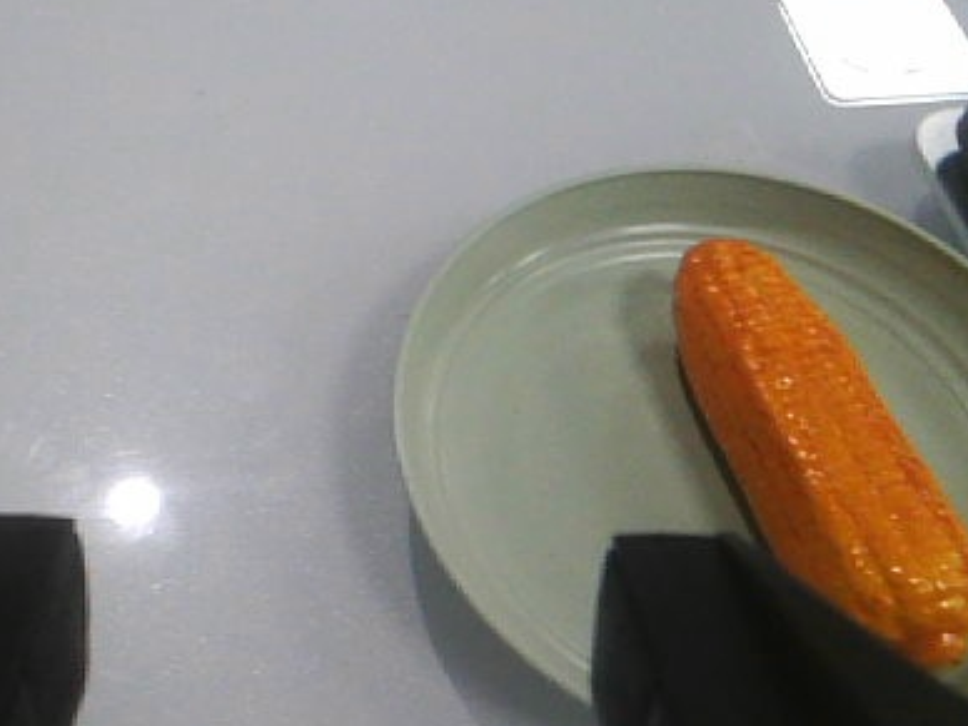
Q: Which way must the plate at pixel <545, 430> move to reach the corn, left or right?
A: right
Q: Is the corn too wide relative to a 30 mm gripper opening?
A: Yes
